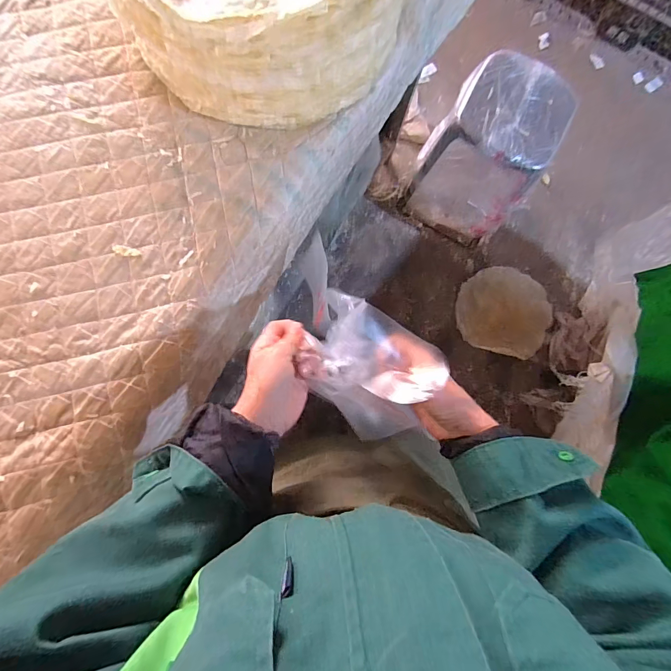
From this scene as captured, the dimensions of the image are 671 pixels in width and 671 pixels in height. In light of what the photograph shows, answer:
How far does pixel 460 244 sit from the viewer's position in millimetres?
1443

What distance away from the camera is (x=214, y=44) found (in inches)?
16.56

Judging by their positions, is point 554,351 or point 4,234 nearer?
point 4,234

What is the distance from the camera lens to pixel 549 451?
12.67 inches

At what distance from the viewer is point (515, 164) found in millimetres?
962

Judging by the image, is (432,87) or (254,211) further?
(432,87)

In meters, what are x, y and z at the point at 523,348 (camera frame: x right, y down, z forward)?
(0.736, 0.050, 1.431)

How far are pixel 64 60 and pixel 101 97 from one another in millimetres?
78

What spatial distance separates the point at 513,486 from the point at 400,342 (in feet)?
0.555

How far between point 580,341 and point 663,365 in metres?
0.813

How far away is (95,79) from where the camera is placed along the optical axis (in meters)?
0.526

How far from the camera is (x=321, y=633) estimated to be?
0.517 ft

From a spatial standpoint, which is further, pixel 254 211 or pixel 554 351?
pixel 554 351

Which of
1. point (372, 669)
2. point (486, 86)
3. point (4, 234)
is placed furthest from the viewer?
point (486, 86)

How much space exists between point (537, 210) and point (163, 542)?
1.678 metres

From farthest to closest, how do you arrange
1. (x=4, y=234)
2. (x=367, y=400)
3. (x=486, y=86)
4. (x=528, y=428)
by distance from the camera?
(x=528, y=428), (x=486, y=86), (x=4, y=234), (x=367, y=400)

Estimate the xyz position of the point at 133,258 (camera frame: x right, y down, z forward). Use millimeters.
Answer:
(-275, -104, 498)

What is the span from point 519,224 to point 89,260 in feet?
5.169

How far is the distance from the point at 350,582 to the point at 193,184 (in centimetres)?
51.5

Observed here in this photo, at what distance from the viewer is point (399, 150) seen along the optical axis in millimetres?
1434

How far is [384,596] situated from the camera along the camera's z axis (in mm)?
159

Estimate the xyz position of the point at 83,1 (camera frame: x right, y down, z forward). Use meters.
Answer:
(-0.371, -0.492, 0.539)

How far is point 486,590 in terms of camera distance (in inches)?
7.25
